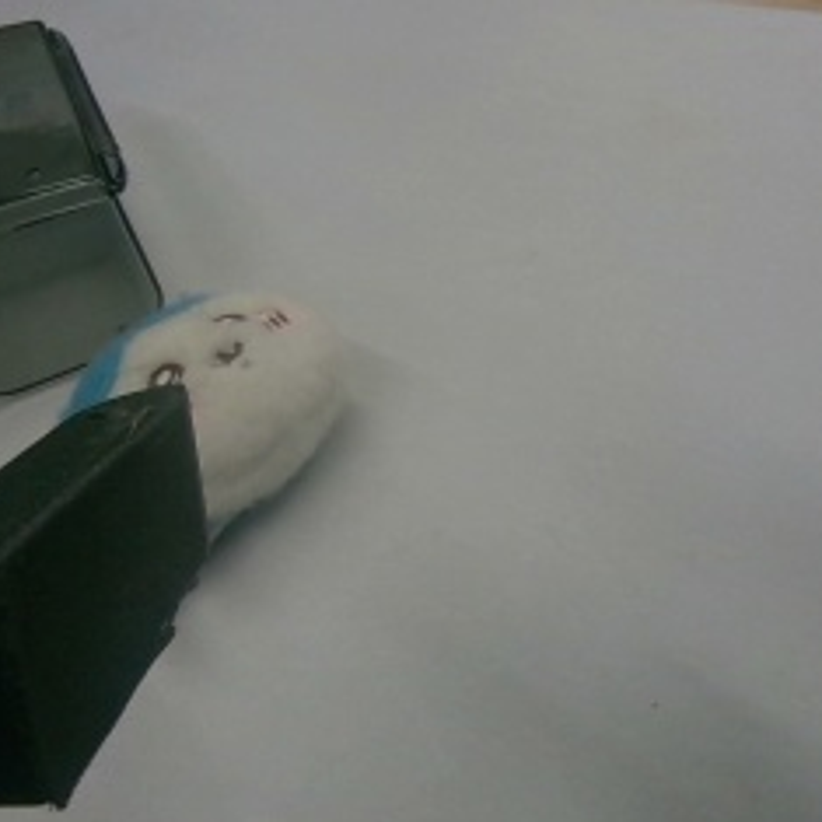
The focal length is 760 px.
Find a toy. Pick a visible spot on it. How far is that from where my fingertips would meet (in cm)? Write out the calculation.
Where the fingertips would meet: pixel (555, 463), depth ≈ 11.2 cm
Toy: pixel (253, 397), depth ≈ 15.7 cm
Forward = object depth − fingertip depth = 15.7 − 11.2 = 4.5 cm
Right of the fingertips ≈ -5.9 cm
Down from the fingertips ≈ -1.1 cm
Distance = √(forward² + right² + down²) = √(4.5² + (-5.9)² + (-1.1)²) = 7.5 cm
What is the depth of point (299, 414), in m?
0.16
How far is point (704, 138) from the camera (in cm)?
27.4
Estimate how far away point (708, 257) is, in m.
0.22
